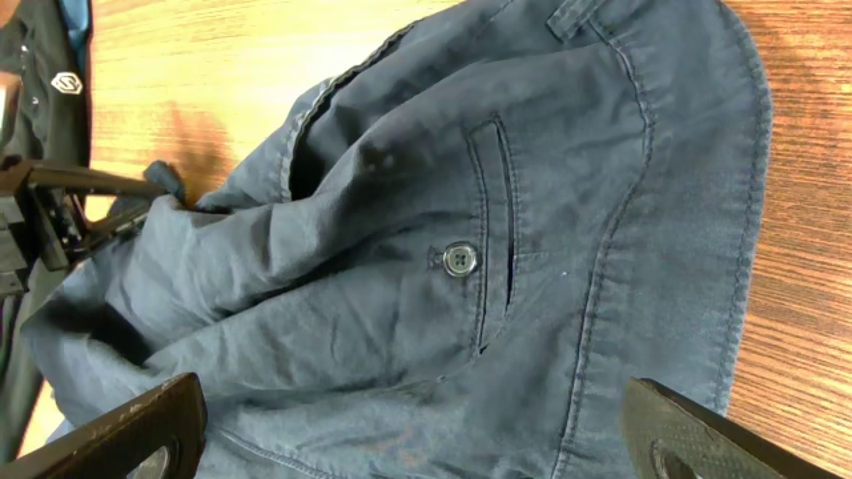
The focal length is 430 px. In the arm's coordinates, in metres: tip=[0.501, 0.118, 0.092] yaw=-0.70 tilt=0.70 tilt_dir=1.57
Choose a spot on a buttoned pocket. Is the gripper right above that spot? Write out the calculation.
Buttoned pocket: at (462, 257)
Where the gripper would land: (533, 341)
Gap right in the picture ~ -0.034 m
Gap up in the picture ~ 0.036 m
Picture right, in the arm's axes = (cos(yaw), sin(yaw)) = (cos(-0.70), sin(-0.70)) = (0.765, -0.644)
Picture up, in the arm's axes = (-sin(yaw), cos(yaw)) = (0.644, 0.765)
Move = gap right * picture right + gap up * picture up = -0.034 * (0.765, -0.644) + 0.036 * (0.644, 0.765) = (-0.003, 0.049) m
Target = tip + move = (0.501, 0.118) + (-0.003, 0.049) = (0.498, 0.167) m
Length of the move = sqrt((-0.003)**2 + 0.049**2) = 0.049 m
Lined up (within 0.02 m)? 0.049 >= 0.02, so no
